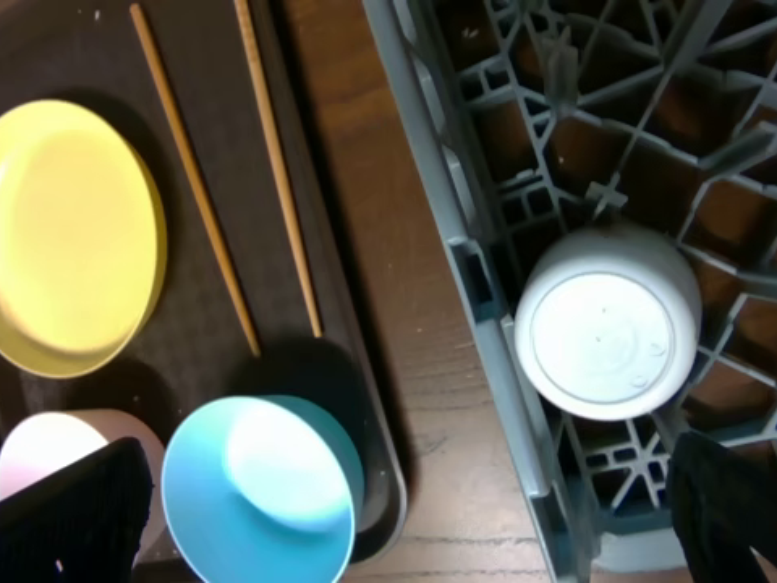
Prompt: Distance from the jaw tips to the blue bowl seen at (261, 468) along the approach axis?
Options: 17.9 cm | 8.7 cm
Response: 17.9 cm

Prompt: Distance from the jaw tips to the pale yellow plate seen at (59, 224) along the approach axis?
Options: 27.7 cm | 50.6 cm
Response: 27.7 cm

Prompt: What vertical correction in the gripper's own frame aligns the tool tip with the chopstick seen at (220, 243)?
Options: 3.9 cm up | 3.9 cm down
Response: 3.9 cm down

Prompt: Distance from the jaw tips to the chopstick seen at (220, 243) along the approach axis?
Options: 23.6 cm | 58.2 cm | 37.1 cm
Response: 23.6 cm

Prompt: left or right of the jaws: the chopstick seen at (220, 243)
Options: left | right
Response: left

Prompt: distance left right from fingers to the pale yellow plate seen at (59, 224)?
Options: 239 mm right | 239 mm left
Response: 239 mm left

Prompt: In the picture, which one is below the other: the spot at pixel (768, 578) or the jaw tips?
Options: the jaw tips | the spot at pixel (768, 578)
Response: the spot at pixel (768, 578)

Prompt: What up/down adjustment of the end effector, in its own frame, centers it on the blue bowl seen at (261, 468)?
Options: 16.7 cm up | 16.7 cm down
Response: 16.7 cm down

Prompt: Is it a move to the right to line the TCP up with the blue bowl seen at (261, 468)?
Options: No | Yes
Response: No

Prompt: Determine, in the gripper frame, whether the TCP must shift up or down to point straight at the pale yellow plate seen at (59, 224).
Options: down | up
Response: down

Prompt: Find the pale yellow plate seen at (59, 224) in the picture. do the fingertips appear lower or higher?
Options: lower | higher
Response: lower

